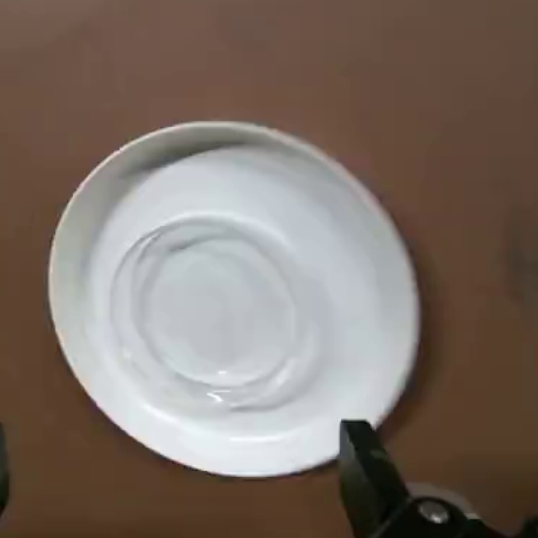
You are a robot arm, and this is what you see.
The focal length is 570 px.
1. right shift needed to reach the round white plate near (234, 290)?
Yes
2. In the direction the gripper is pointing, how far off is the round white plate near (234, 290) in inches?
5.1 in
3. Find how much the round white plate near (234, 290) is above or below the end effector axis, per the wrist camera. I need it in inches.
Up by 0.3 in
